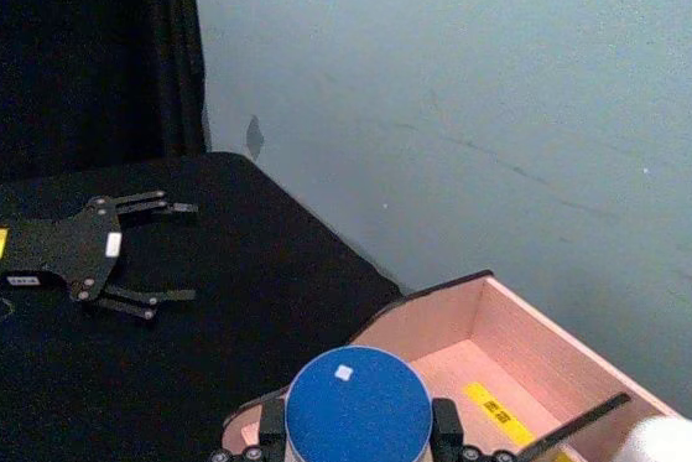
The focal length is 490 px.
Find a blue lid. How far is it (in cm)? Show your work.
Pixel: (359, 411)
Edges: (286, 415), (431, 415)
Size in the image = 431 − 286 = 145 px
Real size ≈ 4.5 cm
Distance from the camera = focal length × real size / size in the image = 490 × 4.5 / 145 = 15.2 cm
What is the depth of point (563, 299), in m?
0.366
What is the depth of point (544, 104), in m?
0.337
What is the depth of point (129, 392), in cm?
39.9
